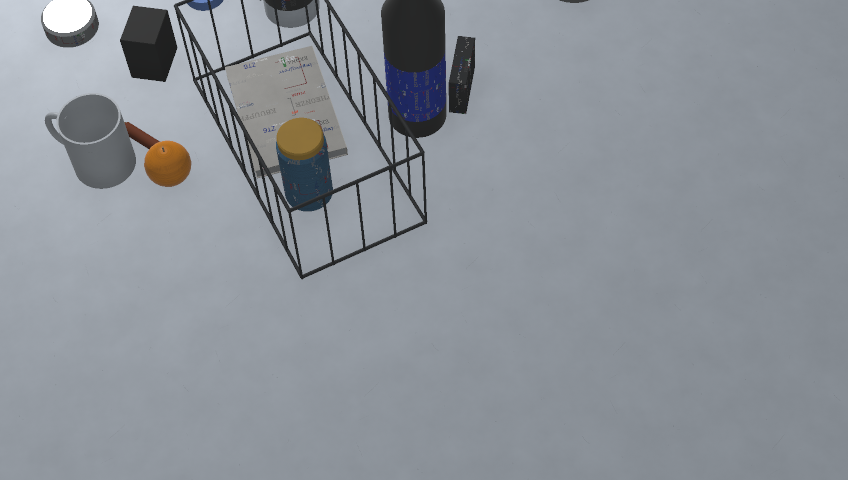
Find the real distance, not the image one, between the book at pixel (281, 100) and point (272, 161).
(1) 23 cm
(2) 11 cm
2

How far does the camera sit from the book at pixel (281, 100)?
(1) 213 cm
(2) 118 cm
1

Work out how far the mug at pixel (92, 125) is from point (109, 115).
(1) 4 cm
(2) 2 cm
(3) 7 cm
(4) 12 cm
1

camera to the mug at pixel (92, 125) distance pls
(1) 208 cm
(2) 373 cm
1

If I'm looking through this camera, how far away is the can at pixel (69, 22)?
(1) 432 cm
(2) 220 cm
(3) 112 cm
2

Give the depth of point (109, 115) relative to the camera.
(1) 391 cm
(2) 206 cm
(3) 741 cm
2

